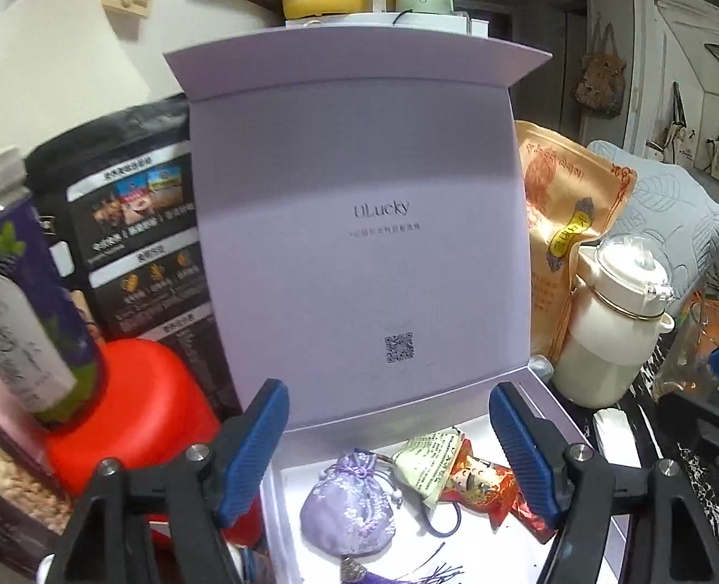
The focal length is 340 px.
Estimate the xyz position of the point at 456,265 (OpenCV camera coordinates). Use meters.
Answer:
(0.064, -0.018, 0.214)

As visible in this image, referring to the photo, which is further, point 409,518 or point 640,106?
point 640,106

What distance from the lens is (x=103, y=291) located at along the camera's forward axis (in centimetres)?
15.6

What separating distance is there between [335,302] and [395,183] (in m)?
0.082

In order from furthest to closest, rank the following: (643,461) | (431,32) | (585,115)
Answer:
(585,115) → (643,461) → (431,32)

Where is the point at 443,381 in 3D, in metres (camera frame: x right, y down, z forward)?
(0.060, 0.065, 0.231)

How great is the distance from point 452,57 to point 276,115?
0.369 ft

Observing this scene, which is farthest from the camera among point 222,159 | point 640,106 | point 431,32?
point 640,106

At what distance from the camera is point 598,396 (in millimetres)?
239

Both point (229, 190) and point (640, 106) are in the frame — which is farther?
point (640, 106)

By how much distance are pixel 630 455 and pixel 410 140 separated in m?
0.311

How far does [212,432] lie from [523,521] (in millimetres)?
223

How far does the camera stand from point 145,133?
155 millimetres

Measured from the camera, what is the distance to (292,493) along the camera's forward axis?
22.0 centimetres

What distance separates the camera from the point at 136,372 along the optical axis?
0.135 metres

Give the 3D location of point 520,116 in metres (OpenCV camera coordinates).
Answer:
(1.647, -1.861, 2.859)

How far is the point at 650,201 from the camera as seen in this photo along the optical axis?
17.64 inches

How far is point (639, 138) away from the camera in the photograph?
1.152m

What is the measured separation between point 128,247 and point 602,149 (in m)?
0.847

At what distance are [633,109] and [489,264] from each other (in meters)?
1.854

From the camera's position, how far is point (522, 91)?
2.701 meters

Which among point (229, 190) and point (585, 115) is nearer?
point (229, 190)

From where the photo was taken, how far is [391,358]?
21.8 centimetres
